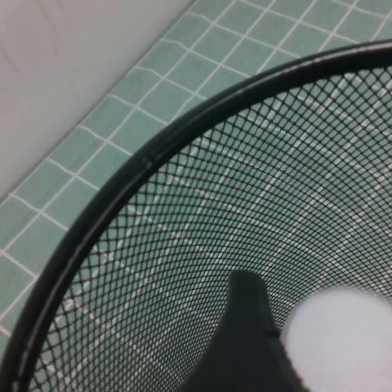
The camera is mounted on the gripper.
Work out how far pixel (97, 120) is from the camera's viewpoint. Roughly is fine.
477 mm.
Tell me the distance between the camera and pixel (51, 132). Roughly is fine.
477 mm.
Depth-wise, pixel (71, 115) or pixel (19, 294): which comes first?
Pixel (19, 294).
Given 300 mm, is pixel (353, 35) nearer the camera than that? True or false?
False.
